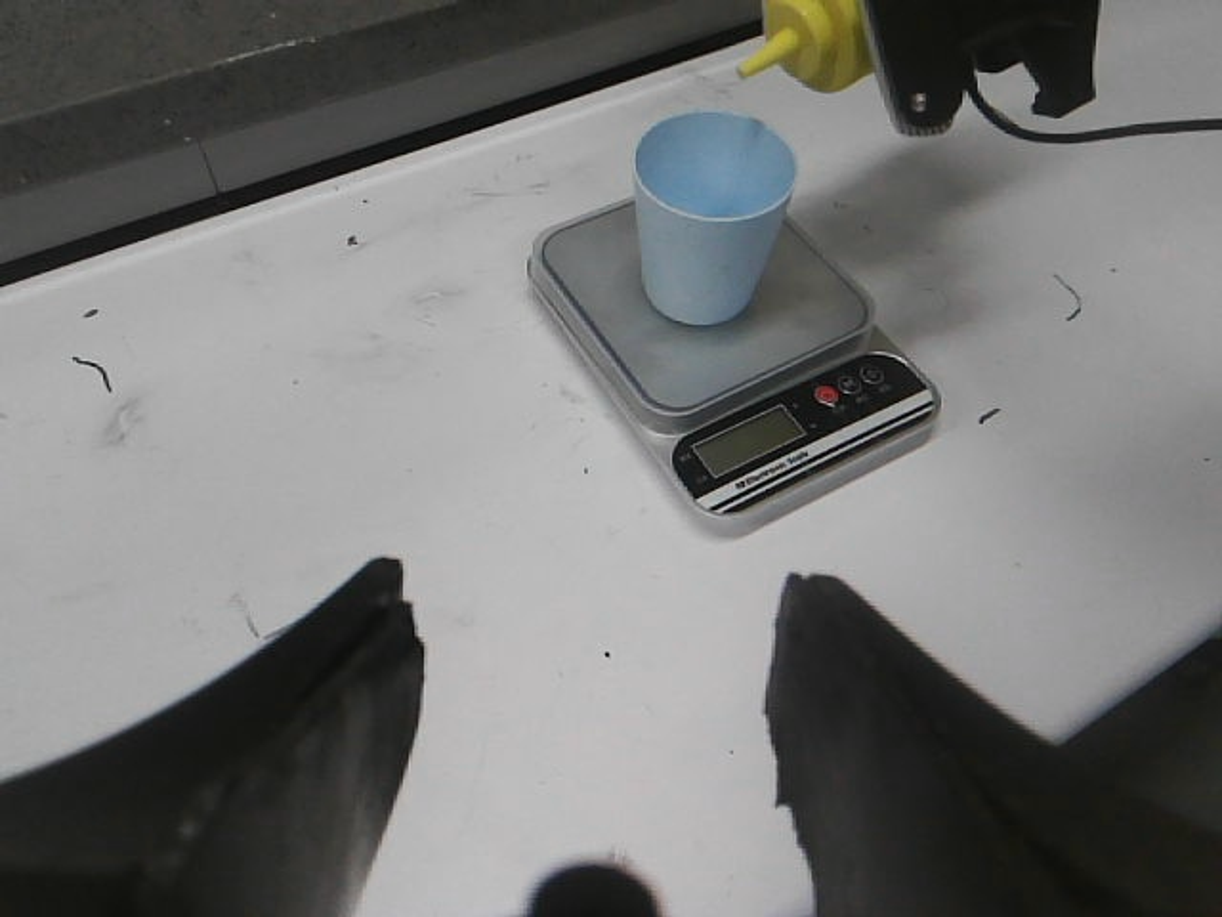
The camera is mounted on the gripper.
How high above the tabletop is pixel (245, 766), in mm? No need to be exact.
about 316 millimetres
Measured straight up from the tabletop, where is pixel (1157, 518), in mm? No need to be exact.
about 0 millimetres
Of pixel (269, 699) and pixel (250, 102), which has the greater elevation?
pixel (269, 699)
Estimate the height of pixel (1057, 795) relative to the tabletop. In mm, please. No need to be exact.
about 316 millimetres
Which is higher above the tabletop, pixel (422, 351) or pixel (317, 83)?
pixel (317, 83)
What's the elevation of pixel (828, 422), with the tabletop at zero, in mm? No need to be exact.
about 21 millimetres
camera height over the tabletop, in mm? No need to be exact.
about 390 millimetres
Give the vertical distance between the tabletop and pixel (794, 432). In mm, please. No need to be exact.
about 21 millimetres
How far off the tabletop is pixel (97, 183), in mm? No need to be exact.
about 42 millimetres
